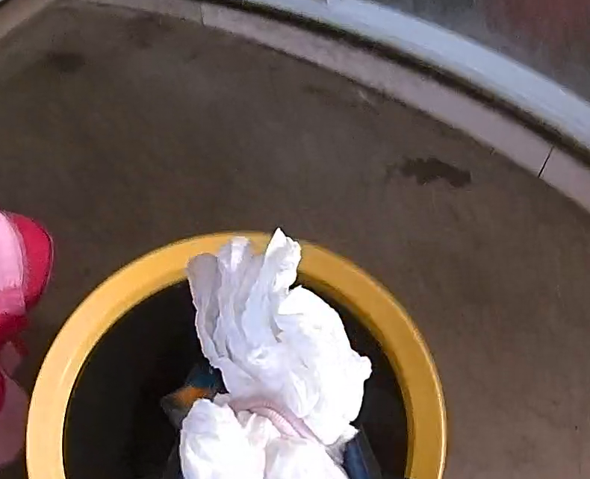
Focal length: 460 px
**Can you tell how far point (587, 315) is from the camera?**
54.8 centimeters

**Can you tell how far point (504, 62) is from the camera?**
58.3 centimeters

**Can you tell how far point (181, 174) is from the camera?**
73.9 centimeters

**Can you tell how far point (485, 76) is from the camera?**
59.9 centimeters

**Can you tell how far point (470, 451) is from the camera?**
47.0 centimeters

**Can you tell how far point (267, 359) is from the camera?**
10.6 centimeters

